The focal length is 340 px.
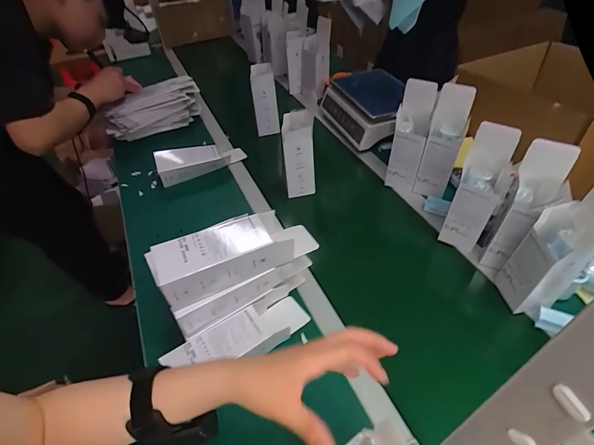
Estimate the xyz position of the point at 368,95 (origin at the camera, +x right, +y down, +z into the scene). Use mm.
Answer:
(228, -404, 1081)

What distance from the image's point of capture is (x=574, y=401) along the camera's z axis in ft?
0.56

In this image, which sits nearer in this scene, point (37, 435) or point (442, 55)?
point (37, 435)

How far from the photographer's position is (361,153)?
96.7 cm

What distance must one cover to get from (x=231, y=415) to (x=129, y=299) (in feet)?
3.67

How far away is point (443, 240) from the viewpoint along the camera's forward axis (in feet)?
2.40

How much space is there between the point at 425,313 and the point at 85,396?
3.030ft

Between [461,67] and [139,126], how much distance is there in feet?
3.15

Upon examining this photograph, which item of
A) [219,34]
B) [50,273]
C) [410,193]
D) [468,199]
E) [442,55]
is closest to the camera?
[468,199]

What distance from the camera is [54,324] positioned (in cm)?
169.1

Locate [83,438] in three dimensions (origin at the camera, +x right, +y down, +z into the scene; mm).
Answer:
(-195, 198, 312)

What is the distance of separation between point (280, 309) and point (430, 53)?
3.941ft

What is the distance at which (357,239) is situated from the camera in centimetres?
102.1

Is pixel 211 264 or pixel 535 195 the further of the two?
pixel 535 195

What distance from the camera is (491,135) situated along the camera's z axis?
0.60 m

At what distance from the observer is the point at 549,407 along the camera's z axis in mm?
188

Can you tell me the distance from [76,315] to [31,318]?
20.5 centimetres

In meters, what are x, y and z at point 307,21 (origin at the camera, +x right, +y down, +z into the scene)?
(0.037, -0.717, 1.218)

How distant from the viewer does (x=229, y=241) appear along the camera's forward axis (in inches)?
19.10

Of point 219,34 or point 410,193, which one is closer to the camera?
point 410,193

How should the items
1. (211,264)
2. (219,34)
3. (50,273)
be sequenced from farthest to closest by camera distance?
(219,34)
(50,273)
(211,264)

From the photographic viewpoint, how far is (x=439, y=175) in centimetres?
78.5

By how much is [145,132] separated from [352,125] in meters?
0.64
